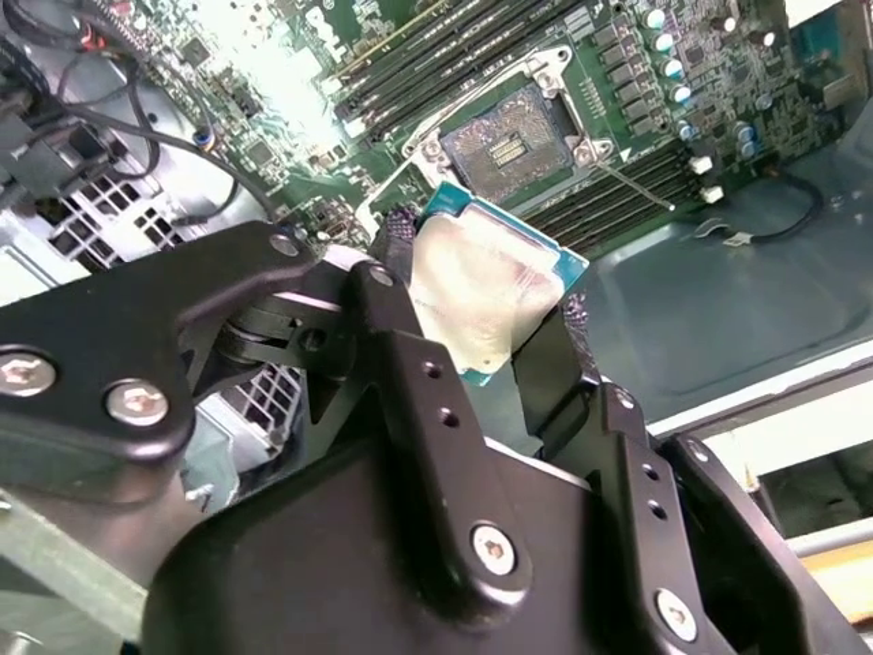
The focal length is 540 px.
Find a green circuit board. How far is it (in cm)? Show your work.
Pixel: (553, 105)
Endpoints: (217, 128), (840, 128)
Size in the image = 840 - 217 = 623 px
True size: about 34.3 cm
Distance from the camera = focal length * true size / size in the image = 540 * 34.3 / 623 = 29.7 cm
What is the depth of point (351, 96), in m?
0.282
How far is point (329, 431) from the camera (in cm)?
9.7
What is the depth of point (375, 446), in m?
0.077
